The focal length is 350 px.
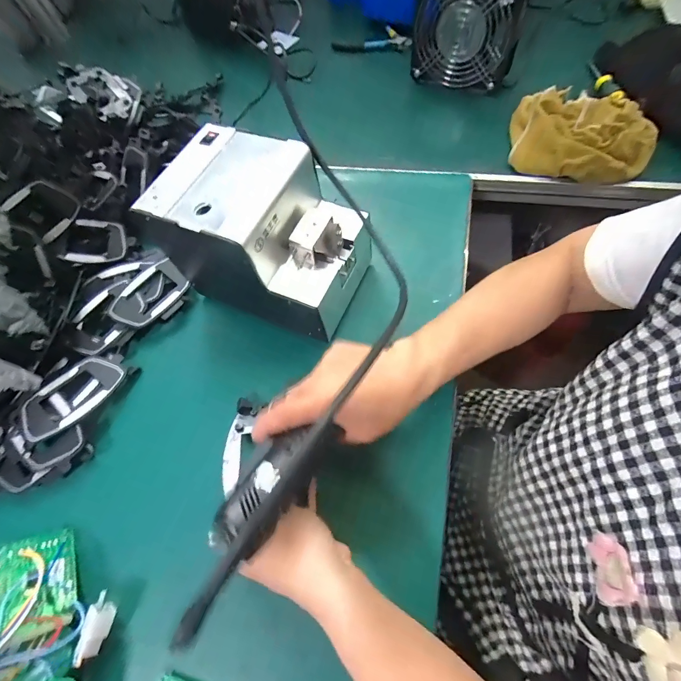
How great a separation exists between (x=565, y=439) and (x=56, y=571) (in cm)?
44.4

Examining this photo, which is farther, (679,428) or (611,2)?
(611,2)

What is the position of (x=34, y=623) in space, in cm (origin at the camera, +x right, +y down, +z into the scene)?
(-23.8, 22.0, 27.0)

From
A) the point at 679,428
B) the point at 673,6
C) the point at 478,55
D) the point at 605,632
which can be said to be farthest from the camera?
the point at 673,6

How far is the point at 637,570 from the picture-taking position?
0.679 ft

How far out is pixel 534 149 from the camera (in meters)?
0.443

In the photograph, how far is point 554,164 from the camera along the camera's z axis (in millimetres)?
449

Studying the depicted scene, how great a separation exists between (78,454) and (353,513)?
28.0 cm

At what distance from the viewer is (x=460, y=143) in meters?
0.651

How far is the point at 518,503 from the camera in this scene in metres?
0.321

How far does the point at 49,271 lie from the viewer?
1.451 feet

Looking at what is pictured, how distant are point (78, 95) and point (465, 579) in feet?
2.786

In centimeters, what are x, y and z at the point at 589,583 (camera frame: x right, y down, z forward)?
(17.1, 16.7, 23.8)

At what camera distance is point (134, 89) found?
525 mm

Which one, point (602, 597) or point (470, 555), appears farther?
point (470, 555)

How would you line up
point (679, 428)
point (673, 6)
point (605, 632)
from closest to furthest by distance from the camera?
point (679, 428), point (605, 632), point (673, 6)

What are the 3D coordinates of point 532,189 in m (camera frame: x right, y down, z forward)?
(0.260, -0.205, 0.468)

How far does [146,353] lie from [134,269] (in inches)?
4.55

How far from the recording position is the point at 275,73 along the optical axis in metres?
0.644

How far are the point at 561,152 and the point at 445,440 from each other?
15.50 inches

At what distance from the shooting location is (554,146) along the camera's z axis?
1.433ft

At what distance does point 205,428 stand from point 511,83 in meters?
0.675
